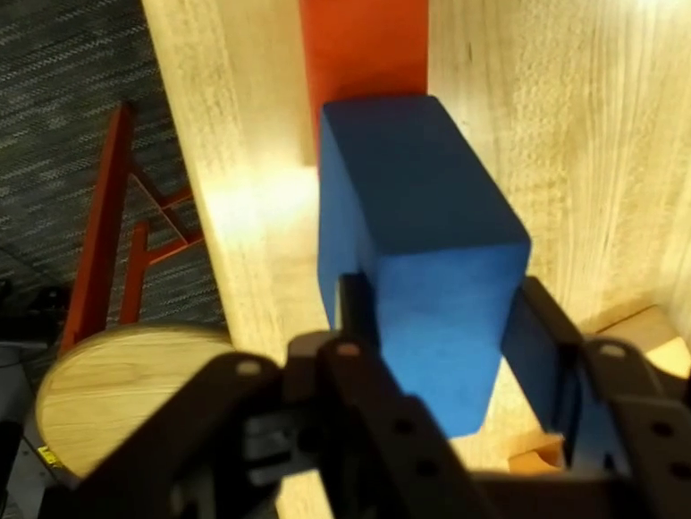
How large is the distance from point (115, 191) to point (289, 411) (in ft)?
3.41

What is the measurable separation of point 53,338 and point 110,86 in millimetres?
562

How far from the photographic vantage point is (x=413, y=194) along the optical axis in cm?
16.1

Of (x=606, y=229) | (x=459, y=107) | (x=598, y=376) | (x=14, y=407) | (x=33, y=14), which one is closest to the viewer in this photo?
(x=598, y=376)

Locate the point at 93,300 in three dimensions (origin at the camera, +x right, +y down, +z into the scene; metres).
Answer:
(-0.340, 0.055, 0.874)

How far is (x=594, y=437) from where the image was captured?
0.370 feet

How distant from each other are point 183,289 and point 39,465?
0.58 metres

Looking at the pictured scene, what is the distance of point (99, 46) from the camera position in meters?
1.18

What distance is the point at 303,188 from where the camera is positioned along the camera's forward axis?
0.910 feet

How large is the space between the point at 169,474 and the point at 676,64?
0.25 metres

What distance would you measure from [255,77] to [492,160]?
0.10 metres

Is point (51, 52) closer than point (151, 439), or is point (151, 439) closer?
point (151, 439)

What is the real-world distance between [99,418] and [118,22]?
72.4cm

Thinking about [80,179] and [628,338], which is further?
[80,179]

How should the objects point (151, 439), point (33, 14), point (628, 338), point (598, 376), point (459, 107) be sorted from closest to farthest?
point (151, 439)
point (598, 376)
point (459, 107)
point (628, 338)
point (33, 14)

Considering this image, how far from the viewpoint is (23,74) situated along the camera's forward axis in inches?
46.75

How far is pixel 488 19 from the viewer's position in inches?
9.25

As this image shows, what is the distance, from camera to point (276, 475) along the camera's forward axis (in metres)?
0.12

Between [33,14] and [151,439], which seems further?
[33,14]

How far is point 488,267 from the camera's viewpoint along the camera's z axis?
0.491 ft

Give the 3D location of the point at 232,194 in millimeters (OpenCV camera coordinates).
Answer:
(-48, -27, 274)

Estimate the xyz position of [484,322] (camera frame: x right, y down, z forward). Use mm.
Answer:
(34, 15, 160)

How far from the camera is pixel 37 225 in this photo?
1.40 metres
